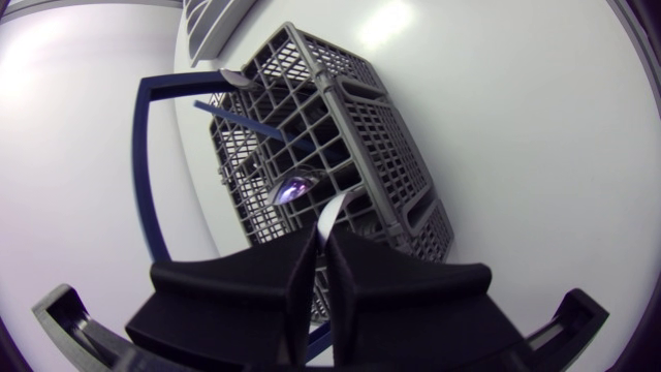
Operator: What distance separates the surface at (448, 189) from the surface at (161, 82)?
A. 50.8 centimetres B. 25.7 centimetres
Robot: B
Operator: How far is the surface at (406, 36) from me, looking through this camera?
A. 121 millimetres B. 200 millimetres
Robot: B
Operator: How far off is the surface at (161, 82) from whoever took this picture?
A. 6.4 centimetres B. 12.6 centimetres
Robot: B
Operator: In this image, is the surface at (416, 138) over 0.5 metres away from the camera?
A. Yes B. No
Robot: B
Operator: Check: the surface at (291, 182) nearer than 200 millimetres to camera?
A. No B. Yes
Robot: B
